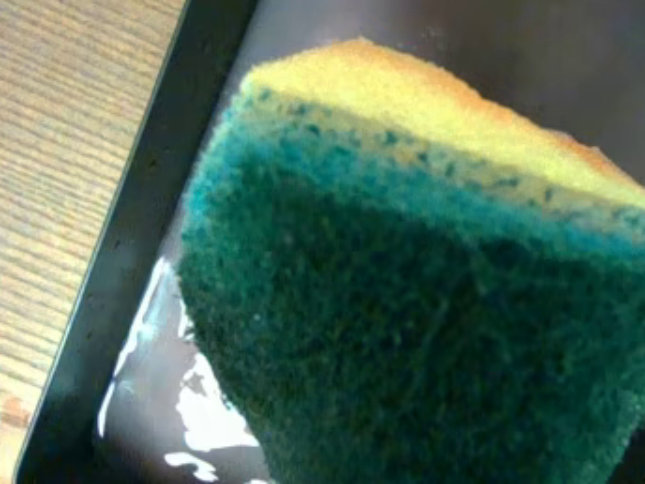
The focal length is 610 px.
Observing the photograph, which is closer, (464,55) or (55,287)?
(464,55)

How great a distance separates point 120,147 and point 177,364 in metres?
0.081

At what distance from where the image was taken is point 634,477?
197mm

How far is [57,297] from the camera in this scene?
0.241 m

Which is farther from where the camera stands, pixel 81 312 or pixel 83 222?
pixel 83 222

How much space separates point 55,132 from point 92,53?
31 millimetres

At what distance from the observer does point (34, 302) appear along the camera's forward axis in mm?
243

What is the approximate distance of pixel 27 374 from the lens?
0.824ft

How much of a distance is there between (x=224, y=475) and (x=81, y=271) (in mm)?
94

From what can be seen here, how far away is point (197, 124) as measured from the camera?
20.8 centimetres

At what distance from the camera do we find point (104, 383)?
0.781ft

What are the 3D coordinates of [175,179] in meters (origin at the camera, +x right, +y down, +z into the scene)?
(-0.047, -0.021, 0.211)

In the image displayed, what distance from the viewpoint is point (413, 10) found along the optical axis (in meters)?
0.195

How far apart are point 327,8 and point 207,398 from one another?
0.146m

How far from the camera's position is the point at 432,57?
0.198 m

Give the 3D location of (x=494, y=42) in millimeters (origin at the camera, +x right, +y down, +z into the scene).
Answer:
(57, -66, 194)

